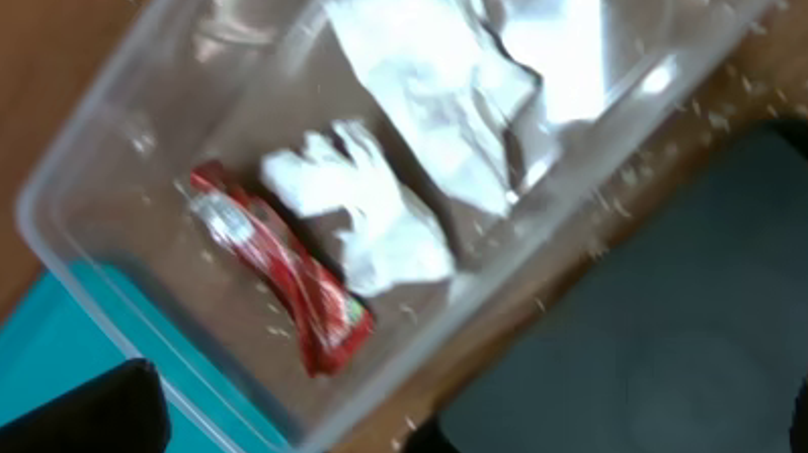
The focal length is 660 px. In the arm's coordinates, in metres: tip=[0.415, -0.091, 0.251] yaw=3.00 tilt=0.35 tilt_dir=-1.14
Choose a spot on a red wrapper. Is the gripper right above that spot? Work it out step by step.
Red wrapper: pixel (250, 231)
Spot straight below the gripper: (576, 158)
Offset right in the image ≈ -0.180 m
Offset up in the image ≈ -0.044 m
Image right, in the arm's axes = (cos(yaw), sin(yaw)) = (cos(3.00), sin(3.00)) = (-0.990, 0.141)
Image up, in the arm's axes = (-sin(yaw), cos(yaw)) = (-0.141, -0.990)
Move = offset right × image right + offset up × image up = -0.180 × (-0.990, 0.141) + (-0.044) × (-0.141, -0.990) = (0.184, 0.018) m
New position = tip + move = (0.415, -0.091) + (0.184, 0.018) = (0.599, -0.073) m
Distance to move = √(0.184² + 0.018²) = 0.185 m
Lined up (within 0.02 m)? 0.185 ≥ 0.02, so no
